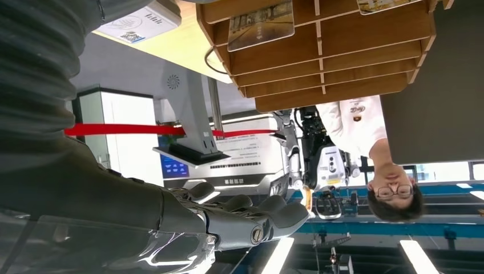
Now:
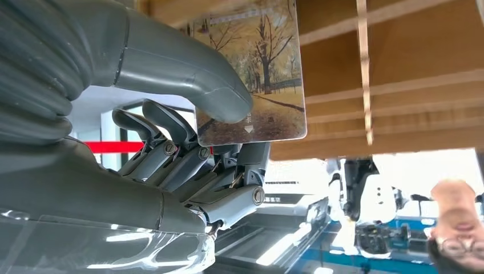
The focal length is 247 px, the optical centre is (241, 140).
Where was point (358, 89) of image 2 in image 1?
[315, 58]
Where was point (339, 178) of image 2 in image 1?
[298, 151]
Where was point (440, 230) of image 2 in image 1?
[376, 181]
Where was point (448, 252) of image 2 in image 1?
[381, 197]
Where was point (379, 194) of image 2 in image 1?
[332, 164]
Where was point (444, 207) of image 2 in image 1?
[378, 164]
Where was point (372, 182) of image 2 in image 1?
[326, 154]
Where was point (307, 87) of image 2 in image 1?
[286, 58]
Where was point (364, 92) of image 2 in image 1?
[318, 60]
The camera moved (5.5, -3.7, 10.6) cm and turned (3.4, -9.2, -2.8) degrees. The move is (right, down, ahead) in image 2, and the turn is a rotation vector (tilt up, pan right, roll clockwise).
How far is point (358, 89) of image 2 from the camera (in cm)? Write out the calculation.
Match in image 1: (315, 58)
Lens distortion: small
Corrected for the turn = (315, 58) rotated by (-3.4, 9.2, 2.8) degrees = (363, 74)
Disparity in y = 74 - 89 = -15 px
Pixels from centre = 74 - 140 = -66 px
Depth = (focal length * move down - pixels from centre * move ahead) / disparity = (247 * (-3.7) - (-66) * 10.6) / (-15) = (-913.9 - (-699.6)) / (-15) = -214.3 / (-15) = 14.3 cm
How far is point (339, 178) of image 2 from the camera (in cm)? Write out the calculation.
Match in image 1: (298, 151)
Lens distortion: small
Corrected for the turn = (298, 151) rotated by (-3.4, 9.2, 2.8) degrees = (341, 171)
Disparity in y = 171 - 178 = -7 px, too small to triangulate
Estimated depth ~ 187.8 cm
